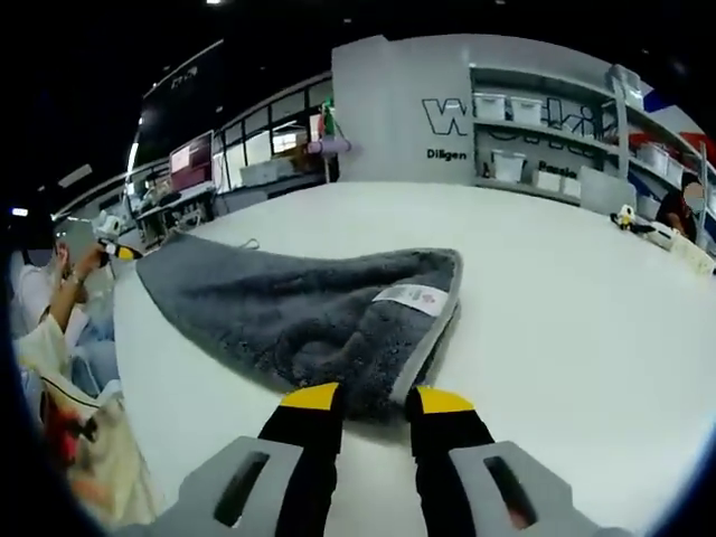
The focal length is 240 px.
Looking at this photo, what's the depth of point 238,162? Report lengths in metres. -> 4.48 meters
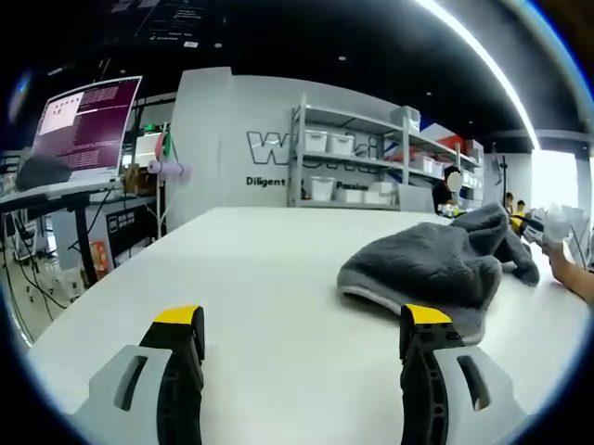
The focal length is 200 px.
Looking at this photo, what's the depth of the grey towel at 436,264? Report lengths in metres. -> 0.17 meters
